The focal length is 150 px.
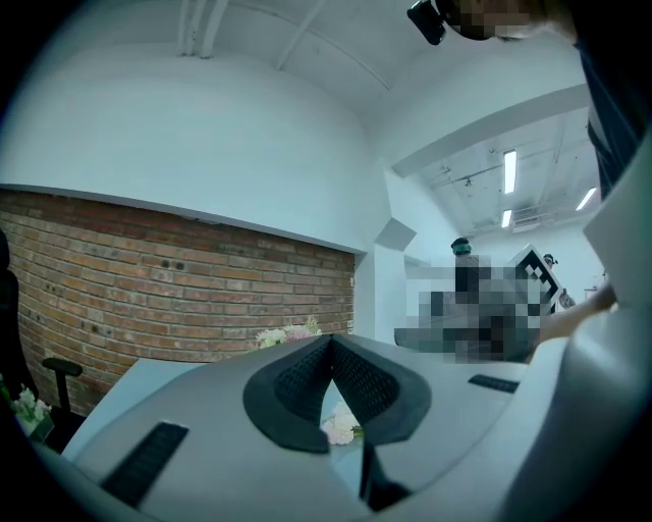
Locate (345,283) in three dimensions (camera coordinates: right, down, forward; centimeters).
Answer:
(12.3, 17.4, 107.8)

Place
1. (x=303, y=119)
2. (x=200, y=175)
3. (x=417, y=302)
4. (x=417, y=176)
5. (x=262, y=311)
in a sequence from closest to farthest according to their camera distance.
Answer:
(x=200, y=175) < (x=262, y=311) < (x=303, y=119) < (x=417, y=302) < (x=417, y=176)

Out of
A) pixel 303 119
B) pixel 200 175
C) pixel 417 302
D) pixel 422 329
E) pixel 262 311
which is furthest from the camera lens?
pixel 417 302

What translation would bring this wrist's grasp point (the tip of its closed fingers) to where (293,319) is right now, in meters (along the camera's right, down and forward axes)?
(-0.201, 0.284, 0.707)

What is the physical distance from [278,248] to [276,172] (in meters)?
0.410

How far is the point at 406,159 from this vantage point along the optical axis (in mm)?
1025

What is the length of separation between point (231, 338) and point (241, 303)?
0.592 feet

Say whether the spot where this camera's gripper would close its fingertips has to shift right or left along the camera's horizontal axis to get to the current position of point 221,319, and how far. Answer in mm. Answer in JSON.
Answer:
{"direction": "left", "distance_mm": 504}

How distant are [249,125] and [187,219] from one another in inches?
24.45

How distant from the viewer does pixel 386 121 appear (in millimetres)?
1172

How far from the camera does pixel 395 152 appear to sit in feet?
3.546

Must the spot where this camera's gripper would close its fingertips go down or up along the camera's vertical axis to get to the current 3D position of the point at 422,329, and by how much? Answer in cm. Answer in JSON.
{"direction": "down", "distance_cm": 2.3}

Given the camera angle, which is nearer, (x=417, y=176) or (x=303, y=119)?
(x=303, y=119)

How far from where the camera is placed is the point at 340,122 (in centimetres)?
117.9

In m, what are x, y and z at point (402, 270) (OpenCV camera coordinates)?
(0.615, 0.093, 1.198)

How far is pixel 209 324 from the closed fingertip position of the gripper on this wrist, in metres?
0.755

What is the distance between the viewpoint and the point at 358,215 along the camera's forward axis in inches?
41.83

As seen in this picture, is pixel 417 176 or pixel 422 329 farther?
pixel 417 176

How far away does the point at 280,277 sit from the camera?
81.3cm

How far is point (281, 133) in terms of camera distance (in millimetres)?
782

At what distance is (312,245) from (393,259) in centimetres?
64.2

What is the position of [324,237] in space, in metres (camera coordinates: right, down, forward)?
(-0.022, -0.126, 0.858)

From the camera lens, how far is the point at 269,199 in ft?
2.286

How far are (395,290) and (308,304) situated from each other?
664 millimetres

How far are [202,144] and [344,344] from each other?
96.3 centimetres

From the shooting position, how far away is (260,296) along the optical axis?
0.735 meters

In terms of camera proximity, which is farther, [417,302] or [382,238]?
[417,302]
